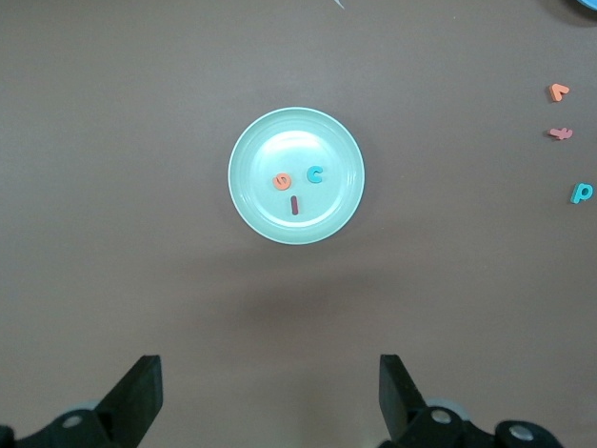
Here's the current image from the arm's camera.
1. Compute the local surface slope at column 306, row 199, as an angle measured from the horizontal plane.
3°
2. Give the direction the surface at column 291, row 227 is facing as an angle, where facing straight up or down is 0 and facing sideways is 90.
23°
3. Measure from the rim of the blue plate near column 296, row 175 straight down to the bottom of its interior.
2 cm
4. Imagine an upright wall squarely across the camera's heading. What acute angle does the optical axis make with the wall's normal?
81°
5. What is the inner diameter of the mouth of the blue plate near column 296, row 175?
19 cm
